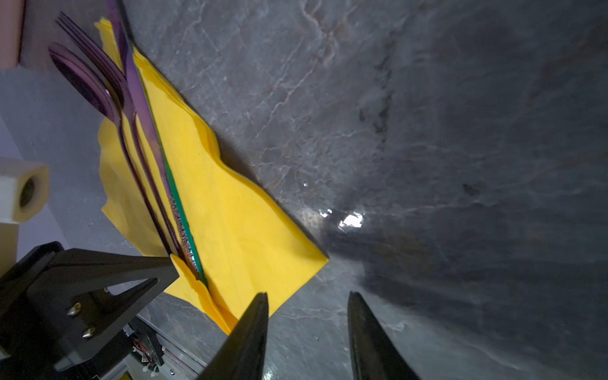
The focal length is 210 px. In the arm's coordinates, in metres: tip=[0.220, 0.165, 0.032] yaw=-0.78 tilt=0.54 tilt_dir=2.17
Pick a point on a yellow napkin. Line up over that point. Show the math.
Yellow napkin: pixel (256, 252)
Going straight down, the gripper lands at: (325, 271)
Error right in the picture ≈ -0.043 m
Error up in the picture ≈ -0.002 m
Picture right, in the arm's axes = (cos(yaw), sin(yaw)) = (cos(-0.78), sin(-0.78)) = (0.711, -0.703)
Picture up, in the arm's axes = (-sin(yaw), cos(yaw)) = (0.703, 0.711)
Move = error right × picture right + error up × picture up = -0.043 × (0.711, -0.703) + (-0.002) × (0.703, 0.711) = (-0.032, 0.029) m
Goal = tip + move = (0.220, 0.165) + (-0.032, 0.029) = (0.188, 0.194) m
Length of the move = √((-0.032)² + 0.029²) = 0.043 m
Already lined up (within 0.02 m)? 0.043 ≥ 0.02, so no
